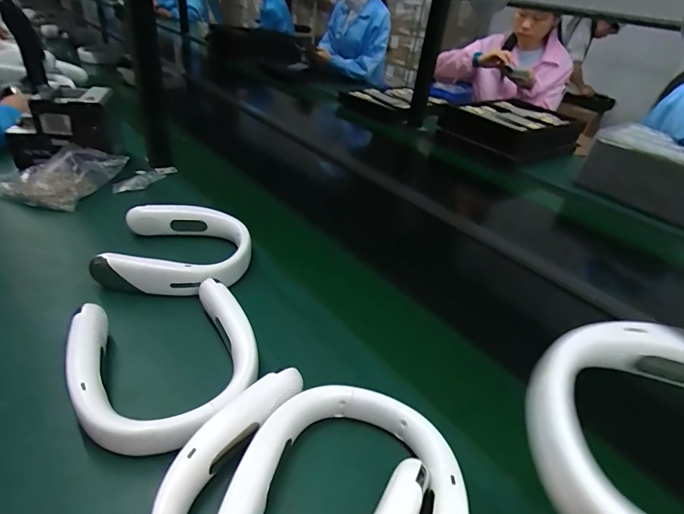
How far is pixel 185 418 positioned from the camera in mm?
376

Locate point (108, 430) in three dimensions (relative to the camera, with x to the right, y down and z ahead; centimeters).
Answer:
(-21.5, 16.0, 36.4)

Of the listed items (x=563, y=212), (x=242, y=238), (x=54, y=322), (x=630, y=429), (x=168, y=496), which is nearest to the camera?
(x=168, y=496)

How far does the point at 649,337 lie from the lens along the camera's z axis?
323 mm

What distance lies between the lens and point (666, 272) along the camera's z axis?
119.6 centimetres

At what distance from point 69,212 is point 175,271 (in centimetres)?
30.1

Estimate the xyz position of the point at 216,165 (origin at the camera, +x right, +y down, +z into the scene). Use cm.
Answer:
(-36.8, -26.8, 116.1)

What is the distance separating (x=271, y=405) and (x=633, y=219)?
1158 mm

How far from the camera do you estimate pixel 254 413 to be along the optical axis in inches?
15.03

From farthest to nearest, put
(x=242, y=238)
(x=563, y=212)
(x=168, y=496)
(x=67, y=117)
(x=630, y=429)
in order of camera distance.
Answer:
1. (x=630, y=429)
2. (x=563, y=212)
3. (x=67, y=117)
4. (x=242, y=238)
5. (x=168, y=496)

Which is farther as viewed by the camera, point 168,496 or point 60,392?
point 60,392

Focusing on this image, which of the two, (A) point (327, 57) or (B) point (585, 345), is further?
(A) point (327, 57)

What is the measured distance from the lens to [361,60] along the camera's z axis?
2013 millimetres

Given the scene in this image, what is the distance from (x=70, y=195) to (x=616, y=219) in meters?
1.35

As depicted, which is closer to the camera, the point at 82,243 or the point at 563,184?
the point at 82,243

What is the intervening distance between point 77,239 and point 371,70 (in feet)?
5.89

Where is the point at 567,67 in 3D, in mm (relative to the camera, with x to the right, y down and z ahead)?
(945, -793, 1675)

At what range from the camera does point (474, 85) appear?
1792mm

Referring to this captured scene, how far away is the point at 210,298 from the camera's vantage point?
1.674 ft

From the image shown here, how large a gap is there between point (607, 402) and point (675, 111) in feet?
4.81

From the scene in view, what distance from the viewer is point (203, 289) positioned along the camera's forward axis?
0.52 meters

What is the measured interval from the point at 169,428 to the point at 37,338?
0.811 ft

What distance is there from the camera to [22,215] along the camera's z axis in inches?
26.76
